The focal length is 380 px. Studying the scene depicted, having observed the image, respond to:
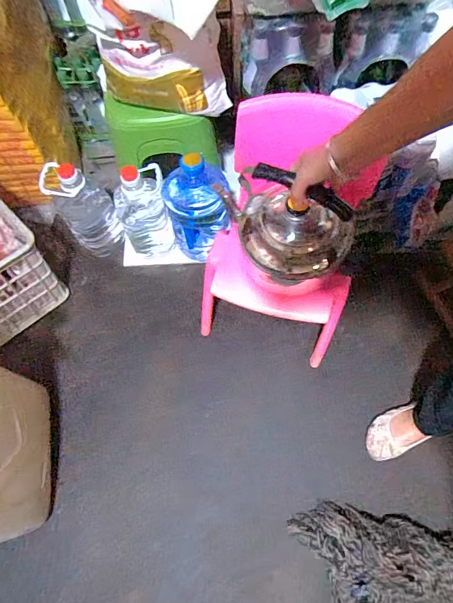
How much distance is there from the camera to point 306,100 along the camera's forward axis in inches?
27.16

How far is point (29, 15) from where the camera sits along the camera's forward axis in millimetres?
1062

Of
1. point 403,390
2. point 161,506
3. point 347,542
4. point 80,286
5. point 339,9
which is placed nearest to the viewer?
point 339,9

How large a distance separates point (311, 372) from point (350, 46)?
30.84 inches

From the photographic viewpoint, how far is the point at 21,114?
100.1cm

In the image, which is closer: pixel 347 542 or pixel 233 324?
pixel 347 542

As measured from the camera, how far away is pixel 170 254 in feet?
3.769

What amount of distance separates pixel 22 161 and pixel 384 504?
1.319m

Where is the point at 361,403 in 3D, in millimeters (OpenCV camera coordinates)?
(362, 273, 1008)

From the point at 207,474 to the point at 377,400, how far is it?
485 mm

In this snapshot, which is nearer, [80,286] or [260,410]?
[260,410]

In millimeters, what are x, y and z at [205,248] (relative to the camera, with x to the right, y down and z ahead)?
(-61, -156, 1102)

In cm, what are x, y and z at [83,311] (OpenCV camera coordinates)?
(-42.0, 2.9, 110.3)

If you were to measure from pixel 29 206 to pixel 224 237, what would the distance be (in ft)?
2.363

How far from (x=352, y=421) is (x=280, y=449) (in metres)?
0.205

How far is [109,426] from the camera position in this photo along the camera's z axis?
984 mm

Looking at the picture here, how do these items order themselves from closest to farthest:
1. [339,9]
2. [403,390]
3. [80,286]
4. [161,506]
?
1. [339,9]
2. [161,506]
3. [403,390]
4. [80,286]

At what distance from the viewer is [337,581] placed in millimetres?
806

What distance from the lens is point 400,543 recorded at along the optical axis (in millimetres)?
791

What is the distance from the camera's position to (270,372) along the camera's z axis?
41.74 inches

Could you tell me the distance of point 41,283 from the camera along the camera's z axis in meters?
1.003

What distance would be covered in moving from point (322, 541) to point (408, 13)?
3.752 feet

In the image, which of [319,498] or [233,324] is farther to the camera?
[233,324]
